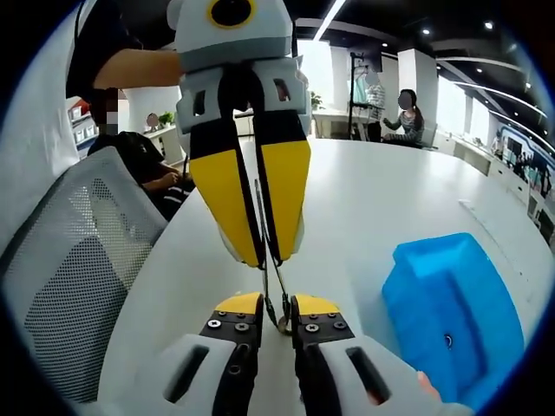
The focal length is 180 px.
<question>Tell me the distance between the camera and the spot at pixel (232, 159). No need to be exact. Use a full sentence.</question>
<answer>The range from the camera to the spot at pixel (232, 159) is 7 cm.</answer>
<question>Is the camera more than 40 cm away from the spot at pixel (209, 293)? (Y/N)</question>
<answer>N.</answer>
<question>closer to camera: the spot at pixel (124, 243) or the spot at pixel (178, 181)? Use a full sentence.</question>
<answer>For the spot at pixel (124, 243) versus the spot at pixel (178, 181), closer to the camera is the spot at pixel (124, 243).</answer>
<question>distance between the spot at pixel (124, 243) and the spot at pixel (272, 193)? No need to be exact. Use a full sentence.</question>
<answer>The direct distance between the spot at pixel (124, 243) and the spot at pixel (272, 193) works out to 24 cm.</answer>
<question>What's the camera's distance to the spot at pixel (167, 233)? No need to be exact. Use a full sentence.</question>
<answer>The photo places the spot at pixel (167, 233) at a depth of 22 cm.</answer>
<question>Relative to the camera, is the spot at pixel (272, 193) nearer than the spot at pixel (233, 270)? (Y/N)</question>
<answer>Y.</answer>
